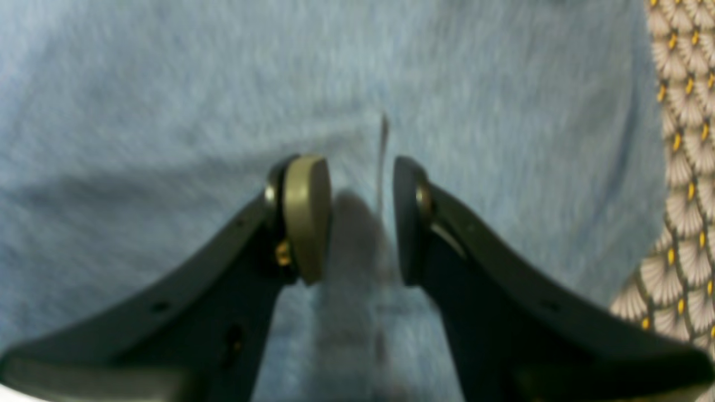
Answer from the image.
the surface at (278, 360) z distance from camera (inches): 5
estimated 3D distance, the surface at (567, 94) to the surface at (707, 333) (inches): 6
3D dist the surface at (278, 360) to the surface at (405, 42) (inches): 6
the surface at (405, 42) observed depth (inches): 6
